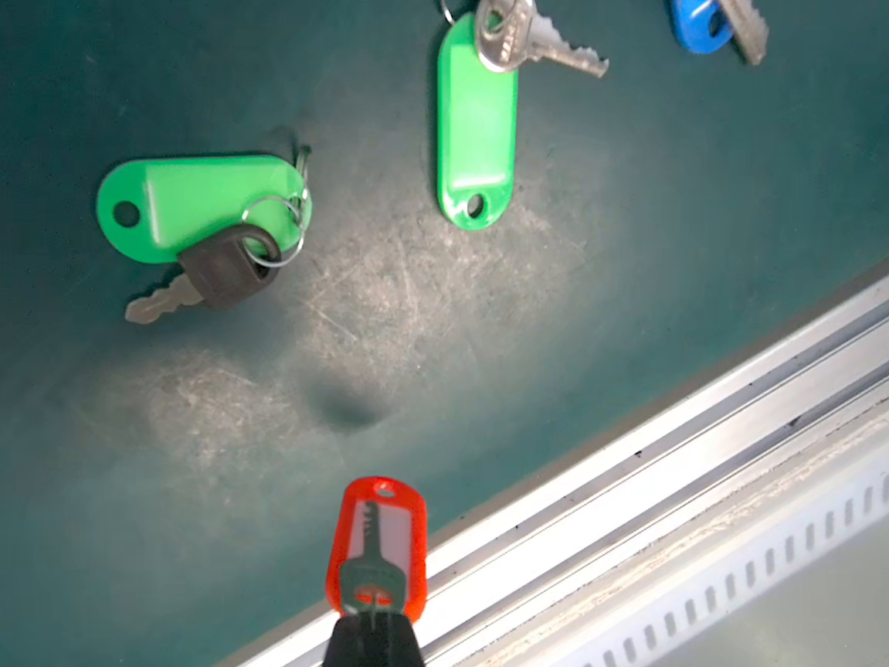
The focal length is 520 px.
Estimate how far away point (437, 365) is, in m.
0.160
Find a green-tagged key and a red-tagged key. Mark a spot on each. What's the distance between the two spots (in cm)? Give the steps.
Green-tagged key: at (164, 202), depth ~ 12.0 cm
Red-tagged key: at (375, 573), depth ~ 10.3 cm
Offset in the image plane ~ 8.8 cm
Depth offset = 12.0 - 10.3 = 1.7 cm
Straight-line distance = sqrt(offset in the image plane**2 + depth offset**2) = sqrt(8.8**2 + 1.7**2) = 9.0 cm
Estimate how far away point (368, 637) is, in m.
0.087
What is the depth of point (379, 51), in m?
0.124
